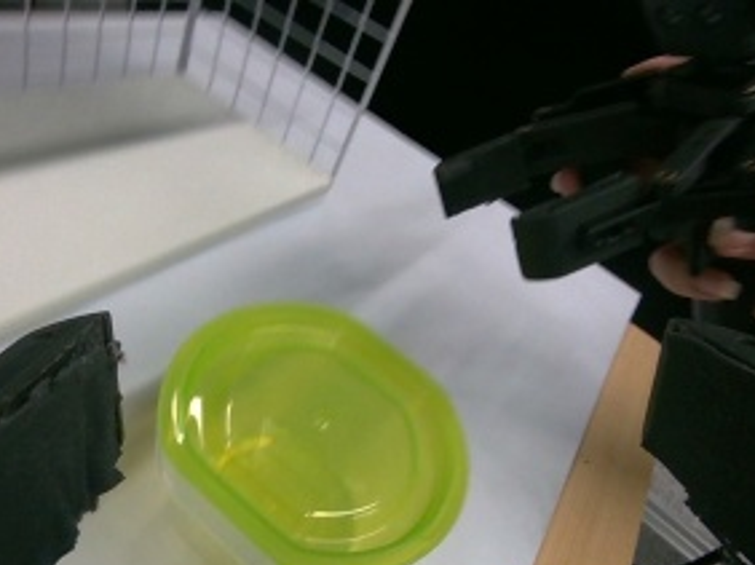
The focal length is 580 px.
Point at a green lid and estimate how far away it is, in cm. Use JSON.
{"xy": [311, 435], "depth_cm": 19.5}
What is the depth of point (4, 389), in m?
0.068
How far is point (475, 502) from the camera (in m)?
0.271
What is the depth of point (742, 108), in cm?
19.3
